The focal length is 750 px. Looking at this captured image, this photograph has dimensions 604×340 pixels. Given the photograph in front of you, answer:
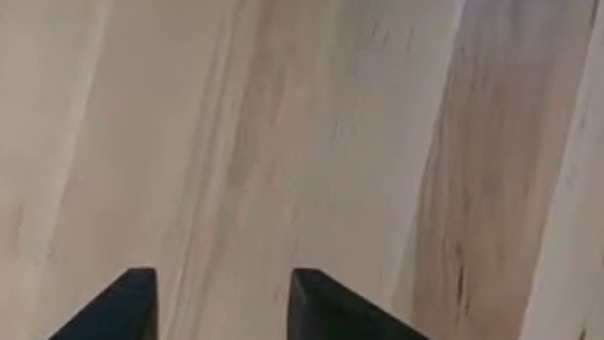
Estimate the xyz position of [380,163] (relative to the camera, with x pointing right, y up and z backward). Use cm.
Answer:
(2.7, 0.3, -28.6)

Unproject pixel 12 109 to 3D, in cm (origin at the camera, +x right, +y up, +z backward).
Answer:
(-12.1, 2.5, -30.0)

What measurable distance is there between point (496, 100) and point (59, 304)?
0.601ft

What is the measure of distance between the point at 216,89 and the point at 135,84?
3.3 centimetres

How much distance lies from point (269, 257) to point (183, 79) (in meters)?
0.078

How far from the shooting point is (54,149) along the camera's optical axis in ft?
0.972

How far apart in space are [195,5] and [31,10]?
72 millimetres

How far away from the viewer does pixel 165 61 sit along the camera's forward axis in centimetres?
29.7

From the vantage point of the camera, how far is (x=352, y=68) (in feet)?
0.954

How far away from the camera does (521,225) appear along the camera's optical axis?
280 mm

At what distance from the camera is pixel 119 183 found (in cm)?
29.3

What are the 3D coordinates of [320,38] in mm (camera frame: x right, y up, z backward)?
(6, 50, -293)

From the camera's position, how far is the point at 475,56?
288 mm

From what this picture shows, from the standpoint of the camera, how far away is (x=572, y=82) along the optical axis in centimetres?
28.4

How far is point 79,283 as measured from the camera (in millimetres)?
290

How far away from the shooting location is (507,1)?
0.948 ft

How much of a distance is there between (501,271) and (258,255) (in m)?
0.086

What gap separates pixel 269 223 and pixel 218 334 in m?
0.046
